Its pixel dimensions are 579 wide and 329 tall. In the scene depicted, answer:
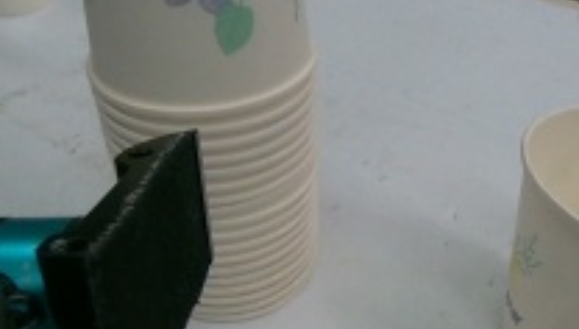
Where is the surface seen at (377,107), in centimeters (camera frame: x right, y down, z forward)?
(5.2, -3.3, 35.1)

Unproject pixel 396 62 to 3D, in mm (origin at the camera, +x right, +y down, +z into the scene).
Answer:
(71, -66, 395)

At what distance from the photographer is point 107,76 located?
18.1cm

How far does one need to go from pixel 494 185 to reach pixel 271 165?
0.471 ft

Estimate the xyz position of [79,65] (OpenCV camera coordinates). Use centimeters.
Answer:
(-12.7, -6.0, 39.7)

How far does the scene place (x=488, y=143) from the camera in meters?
0.32

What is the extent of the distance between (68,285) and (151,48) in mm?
107

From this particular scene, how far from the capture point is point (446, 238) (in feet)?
0.86

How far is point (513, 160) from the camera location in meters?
0.31

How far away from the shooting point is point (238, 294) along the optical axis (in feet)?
0.72

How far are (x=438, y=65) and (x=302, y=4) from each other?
8.99 inches

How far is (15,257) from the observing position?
0.267 feet

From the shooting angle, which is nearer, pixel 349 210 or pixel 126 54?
pixel 126 54

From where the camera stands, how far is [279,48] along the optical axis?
0.18 m

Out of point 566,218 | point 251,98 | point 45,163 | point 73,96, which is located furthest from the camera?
point 73,96

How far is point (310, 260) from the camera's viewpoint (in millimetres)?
238

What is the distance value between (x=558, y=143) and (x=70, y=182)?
0.22 meters

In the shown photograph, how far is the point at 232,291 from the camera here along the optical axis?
0.22 m

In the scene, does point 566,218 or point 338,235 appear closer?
point 566,218

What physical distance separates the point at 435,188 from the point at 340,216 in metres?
0.05

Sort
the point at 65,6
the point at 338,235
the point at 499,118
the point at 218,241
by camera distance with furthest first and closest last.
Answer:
the point at 65,6 → the point at 499,118 → the point at 338,235 → the point at 218,241

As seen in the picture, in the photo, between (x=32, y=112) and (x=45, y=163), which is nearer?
(x=45, y=163)
